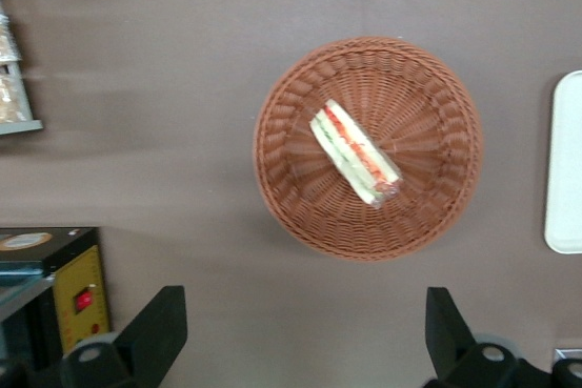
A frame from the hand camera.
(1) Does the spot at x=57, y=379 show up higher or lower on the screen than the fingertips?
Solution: lower
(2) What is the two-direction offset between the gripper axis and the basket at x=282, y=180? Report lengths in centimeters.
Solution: left 6.4 cm / down 3.8 cm
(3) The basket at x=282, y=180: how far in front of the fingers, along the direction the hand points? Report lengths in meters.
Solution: approximately 0.396 m
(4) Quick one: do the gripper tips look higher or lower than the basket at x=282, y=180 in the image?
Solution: lower
